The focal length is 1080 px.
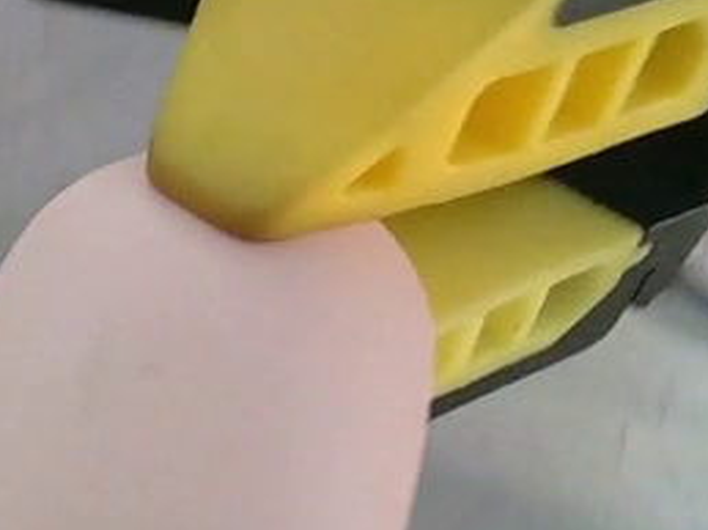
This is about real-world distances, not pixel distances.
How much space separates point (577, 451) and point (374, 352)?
0.376 metres

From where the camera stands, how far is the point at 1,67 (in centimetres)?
59.9

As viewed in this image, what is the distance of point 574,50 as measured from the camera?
10.6cm

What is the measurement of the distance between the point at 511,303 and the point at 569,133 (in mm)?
28

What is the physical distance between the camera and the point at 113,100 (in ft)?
1.965

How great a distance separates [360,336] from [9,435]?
3.1 centimetres

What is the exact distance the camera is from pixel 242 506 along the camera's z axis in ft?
0.272

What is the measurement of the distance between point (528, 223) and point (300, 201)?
52 mm

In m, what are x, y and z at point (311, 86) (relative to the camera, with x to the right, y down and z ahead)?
(-0.004, -0.016, 0.097)

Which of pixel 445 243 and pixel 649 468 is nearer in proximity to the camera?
pixel 445 243

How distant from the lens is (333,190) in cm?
9.7

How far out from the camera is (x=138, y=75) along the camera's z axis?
24.76 inches

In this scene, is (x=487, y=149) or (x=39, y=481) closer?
(x=39, y=481)

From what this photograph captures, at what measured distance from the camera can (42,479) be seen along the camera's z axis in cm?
8.1

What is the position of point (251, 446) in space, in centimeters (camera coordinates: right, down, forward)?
(-0.8, 1.4, 8.5)

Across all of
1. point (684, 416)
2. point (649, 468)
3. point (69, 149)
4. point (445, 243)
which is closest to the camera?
point (445, 243)

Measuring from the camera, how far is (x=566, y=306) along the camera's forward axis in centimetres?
14.7

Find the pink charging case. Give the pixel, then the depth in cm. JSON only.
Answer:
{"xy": [157, 501], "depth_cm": 8.1}
